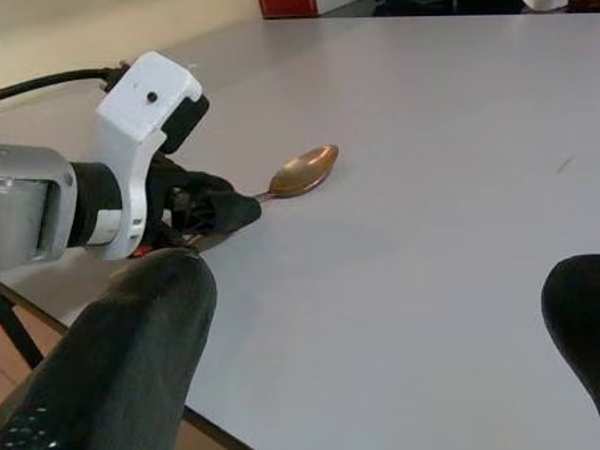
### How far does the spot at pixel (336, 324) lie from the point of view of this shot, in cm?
About 25.5 cm

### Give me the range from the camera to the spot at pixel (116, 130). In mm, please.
About 277 mm

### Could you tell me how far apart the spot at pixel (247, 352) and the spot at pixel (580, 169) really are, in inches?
About 9.1 in

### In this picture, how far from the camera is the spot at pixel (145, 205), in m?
About 0.290 m

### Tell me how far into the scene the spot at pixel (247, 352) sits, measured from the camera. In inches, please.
About 9.9 in

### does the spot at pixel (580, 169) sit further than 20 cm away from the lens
Yep

